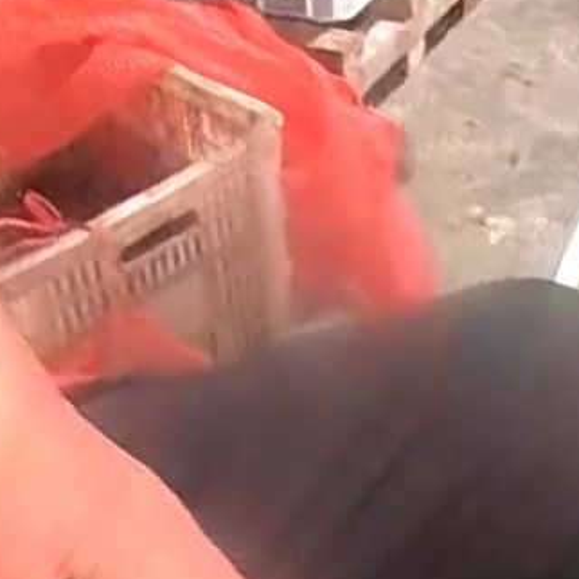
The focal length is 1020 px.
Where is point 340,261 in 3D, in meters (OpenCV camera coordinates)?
(0.058, -0.031, 1.146)

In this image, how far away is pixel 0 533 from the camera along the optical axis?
0.316m

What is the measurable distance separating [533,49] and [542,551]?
3.756ft

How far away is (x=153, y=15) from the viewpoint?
3.793 feet

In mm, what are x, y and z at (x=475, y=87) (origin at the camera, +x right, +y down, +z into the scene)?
(281, -305, 1509)

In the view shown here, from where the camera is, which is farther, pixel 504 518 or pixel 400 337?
pixel 504 518

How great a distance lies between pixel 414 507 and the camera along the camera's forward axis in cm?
70.6

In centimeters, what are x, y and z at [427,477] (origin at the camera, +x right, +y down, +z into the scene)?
(9.1, 12.3, 67.6)

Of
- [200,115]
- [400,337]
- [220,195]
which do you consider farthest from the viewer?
[200,115]

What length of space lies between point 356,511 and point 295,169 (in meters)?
0.486

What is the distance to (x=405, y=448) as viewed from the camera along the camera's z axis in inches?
26.68

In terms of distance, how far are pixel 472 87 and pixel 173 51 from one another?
58.0 cm

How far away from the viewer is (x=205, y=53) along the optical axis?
110.4 centimetres

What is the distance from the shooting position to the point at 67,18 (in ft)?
3.911

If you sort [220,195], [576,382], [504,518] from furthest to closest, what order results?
[220,195]
[504,518]
[576,382]

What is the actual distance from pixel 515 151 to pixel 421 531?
0.767 metres

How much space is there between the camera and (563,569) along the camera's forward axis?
0.667 metres

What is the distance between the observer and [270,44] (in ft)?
3.910

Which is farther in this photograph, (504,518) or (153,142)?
(153,142)

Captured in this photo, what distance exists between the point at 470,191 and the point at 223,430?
70.6cm

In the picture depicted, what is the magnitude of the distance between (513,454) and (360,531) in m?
0.167

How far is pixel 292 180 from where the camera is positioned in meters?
1.132

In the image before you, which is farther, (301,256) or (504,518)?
(301,256)
